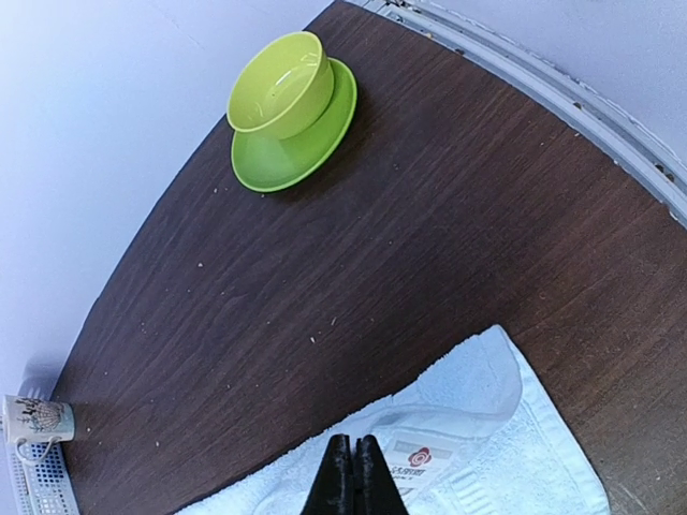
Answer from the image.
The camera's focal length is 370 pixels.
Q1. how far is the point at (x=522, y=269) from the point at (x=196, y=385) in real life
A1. 0.318 meters

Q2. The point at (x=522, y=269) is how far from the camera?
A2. 0.211 meters

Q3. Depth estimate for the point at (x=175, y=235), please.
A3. 0.414 meters

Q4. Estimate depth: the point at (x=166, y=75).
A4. 0.348 meters

